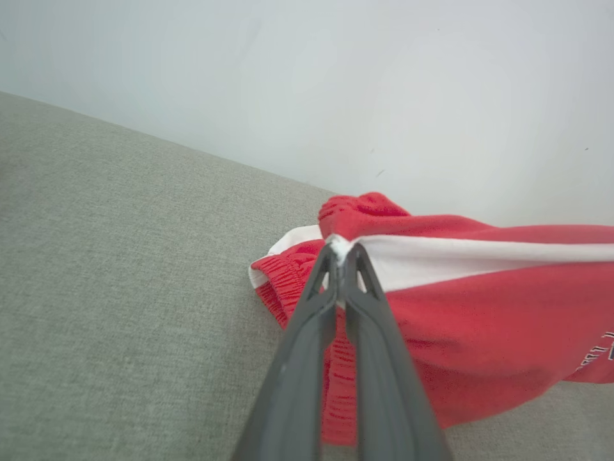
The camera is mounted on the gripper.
> depth from camera for pixel (454, 66)
Give it in cm. Reply in plain English.
Maybe 48.7 cm.
> how far pixel (240, 149) from pixel (174, 104)
Give it in cm. Reply in plain English.
Looks like 11.4 cm.
> If I'm looking through this camera, how far away is pixel (188, 116), in cm? Reply in plain English.
Close to 51.2 cm.
> If I drew a straight line from pixel (127, 68) to pixel (188, 116), how long would it be, in cm? Reply in plain English.
They're about 9.9 cm apart.
> Please report how much more distance separates the camera from pixel (127, 68) than from pixel (106, 445). Give it in cm. Reply in plain English.
It's 34.3 cm farther away.
> what depth is pixel (240, 149) at
Give it in cm. Reply in plain English.
The depth is 54.3 cm.
> Which object has the greater depth, pixel (180, 348) or pixel (174, 104)? Reply in plain English.
That would be pixel (174, 104).
